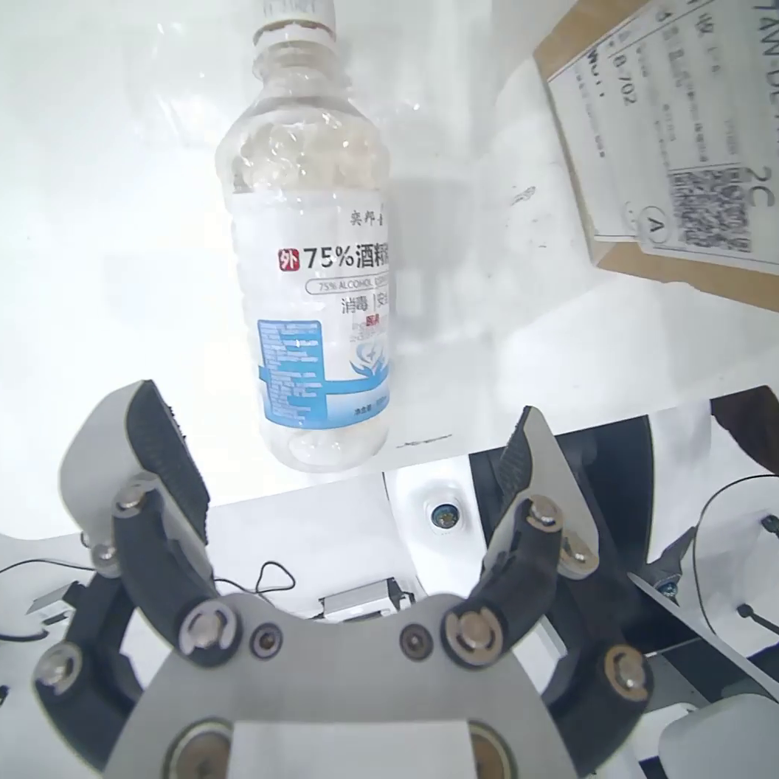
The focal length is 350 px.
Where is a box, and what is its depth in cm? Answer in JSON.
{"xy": [710, 286], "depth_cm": 12.0}
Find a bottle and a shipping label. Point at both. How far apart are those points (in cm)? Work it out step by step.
Bottle: pixel (305, 184), depth: about 11.6 cm
Shipping label: pixel (703, 126), depth: about 9.1 cm
Gap across the image: about 12.0 cm
Depth gap = 11.6 - 9.1 = 2.5 cm
Total distance = sqrt(gap across the image^2 + depth gap^2) = sqrt(12.0^2 + 2.5^2) = 12.3 cm
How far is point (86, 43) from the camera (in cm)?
13.5
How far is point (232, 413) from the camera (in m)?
0.211
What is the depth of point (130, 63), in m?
0.139
